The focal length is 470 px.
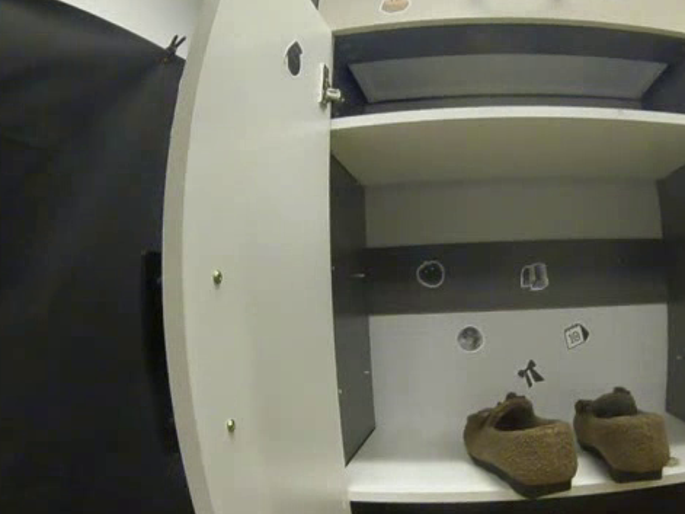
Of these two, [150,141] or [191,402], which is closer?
[191,402]

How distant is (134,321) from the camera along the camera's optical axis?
0.926 m

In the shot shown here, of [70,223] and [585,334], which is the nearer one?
[585,334]

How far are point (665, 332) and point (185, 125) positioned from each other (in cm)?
69.4

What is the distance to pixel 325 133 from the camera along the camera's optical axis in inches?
18.63

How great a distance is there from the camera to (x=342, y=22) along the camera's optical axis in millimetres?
504

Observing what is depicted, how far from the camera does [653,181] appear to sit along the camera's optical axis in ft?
1.995

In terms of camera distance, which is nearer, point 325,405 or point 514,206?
point 325,405

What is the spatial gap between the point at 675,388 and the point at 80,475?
1053mm

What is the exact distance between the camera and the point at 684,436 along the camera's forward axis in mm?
421

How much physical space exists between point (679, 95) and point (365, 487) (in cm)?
67.8

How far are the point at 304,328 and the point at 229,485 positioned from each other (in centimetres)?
17.4

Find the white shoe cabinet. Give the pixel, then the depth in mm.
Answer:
(518, 143), 512 mm

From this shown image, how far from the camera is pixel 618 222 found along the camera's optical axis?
62.0cm

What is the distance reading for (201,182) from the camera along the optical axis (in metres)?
0.252

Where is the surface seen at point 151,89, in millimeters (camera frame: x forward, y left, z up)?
(994, 472, 466)

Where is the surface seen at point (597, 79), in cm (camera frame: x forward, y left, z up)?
(57.7, -35.4, 32.1)

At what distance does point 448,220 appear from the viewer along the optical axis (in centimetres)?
69.0
